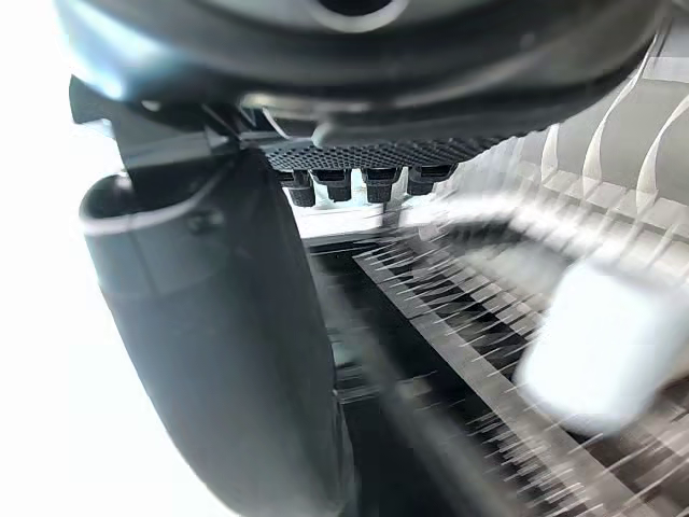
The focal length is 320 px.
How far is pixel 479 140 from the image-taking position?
0.061 meters

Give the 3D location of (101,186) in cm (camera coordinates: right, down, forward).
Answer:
(-3.7, -1.2, 4.9)

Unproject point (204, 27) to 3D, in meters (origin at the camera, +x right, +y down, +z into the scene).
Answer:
(-0.017, -0.028, 0.038)

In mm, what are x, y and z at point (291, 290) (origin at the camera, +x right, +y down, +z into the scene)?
(-11, 5, 61)

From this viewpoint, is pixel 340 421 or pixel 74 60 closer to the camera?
pixel 74 60

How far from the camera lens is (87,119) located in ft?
0.155

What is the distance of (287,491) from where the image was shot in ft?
0.209

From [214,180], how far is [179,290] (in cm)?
1.7

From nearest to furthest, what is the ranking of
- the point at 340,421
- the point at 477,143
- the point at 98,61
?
the point at 98,61, the point at 477,143, the point at 340,421

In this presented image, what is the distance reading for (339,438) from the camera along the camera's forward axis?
0.079 m

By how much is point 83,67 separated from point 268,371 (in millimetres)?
52

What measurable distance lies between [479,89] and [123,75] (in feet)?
0.161

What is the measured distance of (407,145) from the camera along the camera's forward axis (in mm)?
75

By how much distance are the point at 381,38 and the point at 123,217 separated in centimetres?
4.2

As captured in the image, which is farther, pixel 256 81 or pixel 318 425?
pixel 318 425

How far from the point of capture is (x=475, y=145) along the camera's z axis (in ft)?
0.216

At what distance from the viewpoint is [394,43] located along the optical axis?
0.041 metres

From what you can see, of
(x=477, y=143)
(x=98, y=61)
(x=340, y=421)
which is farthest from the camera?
(x=340, y=421)

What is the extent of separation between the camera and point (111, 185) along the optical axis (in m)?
0.049

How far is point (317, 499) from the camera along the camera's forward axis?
0.220ft

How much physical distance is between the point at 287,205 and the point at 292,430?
0.043 meters
